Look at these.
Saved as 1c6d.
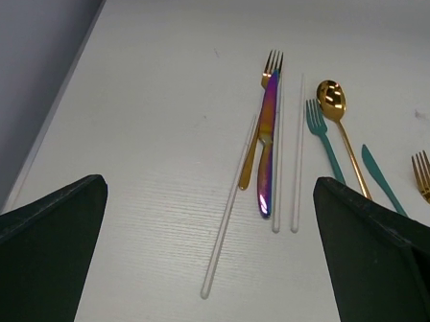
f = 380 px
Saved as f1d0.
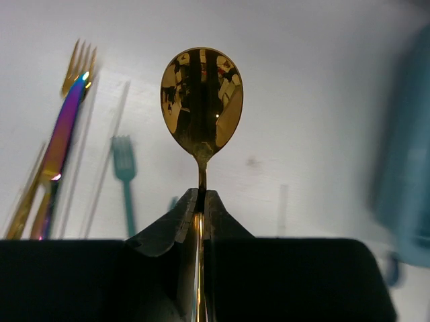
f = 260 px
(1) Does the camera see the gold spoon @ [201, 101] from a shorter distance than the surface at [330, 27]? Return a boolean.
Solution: true
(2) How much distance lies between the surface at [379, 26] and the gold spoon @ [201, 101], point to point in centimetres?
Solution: roughly 38.5 cm
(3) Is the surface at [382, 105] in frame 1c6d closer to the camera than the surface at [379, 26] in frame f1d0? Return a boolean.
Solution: false
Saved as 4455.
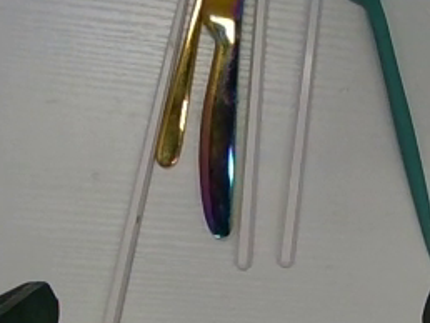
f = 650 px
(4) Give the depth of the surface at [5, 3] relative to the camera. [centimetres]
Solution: roughly 32.5 cm
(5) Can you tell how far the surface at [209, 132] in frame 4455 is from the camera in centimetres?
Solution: roughly 31.3 cm
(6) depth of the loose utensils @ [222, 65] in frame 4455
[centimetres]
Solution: roughly 31.5 cm
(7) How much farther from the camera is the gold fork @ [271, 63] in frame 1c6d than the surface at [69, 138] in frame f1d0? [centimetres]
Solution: 25.8 cm
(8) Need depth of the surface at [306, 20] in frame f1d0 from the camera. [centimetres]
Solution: roughly 33.7 cm
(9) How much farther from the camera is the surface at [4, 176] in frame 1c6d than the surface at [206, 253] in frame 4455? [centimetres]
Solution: 13.7 cm
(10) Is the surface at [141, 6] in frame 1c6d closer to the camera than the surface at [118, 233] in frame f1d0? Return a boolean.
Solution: false
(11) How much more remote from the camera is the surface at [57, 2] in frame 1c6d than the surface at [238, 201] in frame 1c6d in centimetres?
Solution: roughly 7.6 cm
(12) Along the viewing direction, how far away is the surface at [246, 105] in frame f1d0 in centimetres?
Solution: roughly 31.9 cm
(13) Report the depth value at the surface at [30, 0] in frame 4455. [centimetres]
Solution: roughly 32.5 cm
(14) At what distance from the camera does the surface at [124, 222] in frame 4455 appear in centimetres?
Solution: roughly 31.6 cm
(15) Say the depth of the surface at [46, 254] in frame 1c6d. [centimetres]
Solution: roughly 10.3 cm
